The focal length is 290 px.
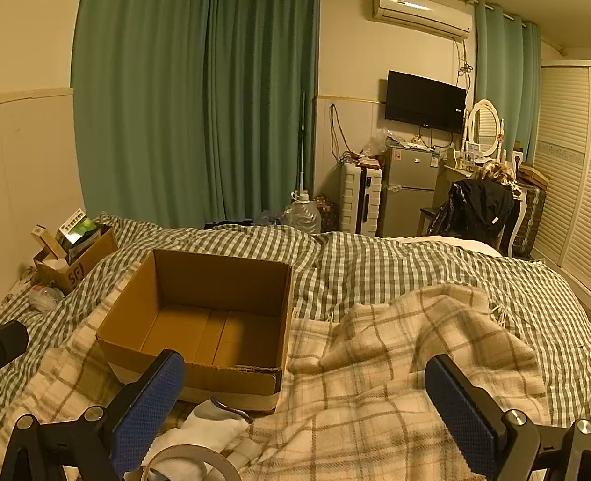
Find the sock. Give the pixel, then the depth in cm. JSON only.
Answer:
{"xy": [209, 429], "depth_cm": 22.8}

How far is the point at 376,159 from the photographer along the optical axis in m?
2.028

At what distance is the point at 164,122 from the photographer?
152.2cm

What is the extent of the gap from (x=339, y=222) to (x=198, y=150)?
127.3 cm

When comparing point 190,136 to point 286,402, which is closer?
point 286,402

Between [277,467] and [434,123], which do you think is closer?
[277,467]

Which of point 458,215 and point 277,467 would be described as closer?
point 277,467

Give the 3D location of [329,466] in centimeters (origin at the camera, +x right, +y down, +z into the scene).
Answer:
(2.9, 19.6, 19.5)

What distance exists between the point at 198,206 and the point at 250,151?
2.106 feet

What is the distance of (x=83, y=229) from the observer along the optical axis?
588mm

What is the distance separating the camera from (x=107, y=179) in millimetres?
1054

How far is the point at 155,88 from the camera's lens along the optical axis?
133.1 cm

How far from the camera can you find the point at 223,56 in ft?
6.713

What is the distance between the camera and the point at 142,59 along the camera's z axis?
112.4 cm

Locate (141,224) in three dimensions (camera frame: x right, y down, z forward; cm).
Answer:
(-47.9, -6.1, 81.2)

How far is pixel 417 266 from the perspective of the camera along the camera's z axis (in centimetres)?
52.0

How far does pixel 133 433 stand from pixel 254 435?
0.897ft

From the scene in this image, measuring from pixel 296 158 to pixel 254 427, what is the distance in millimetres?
2323
